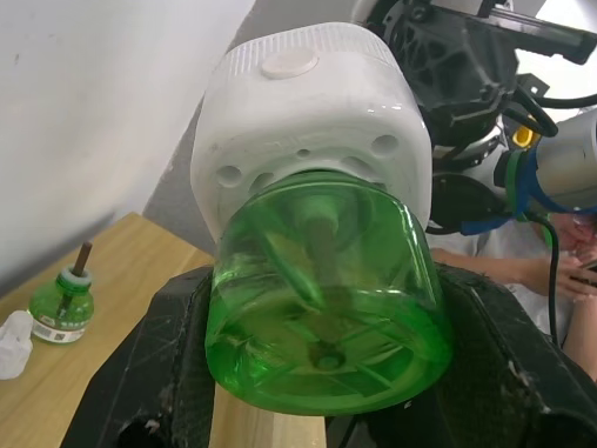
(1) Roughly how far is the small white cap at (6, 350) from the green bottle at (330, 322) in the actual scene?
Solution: Around 268 millimetres.
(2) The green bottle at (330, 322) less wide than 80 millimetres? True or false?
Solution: True.
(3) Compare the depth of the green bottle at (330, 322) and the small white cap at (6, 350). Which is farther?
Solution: The small white cap.
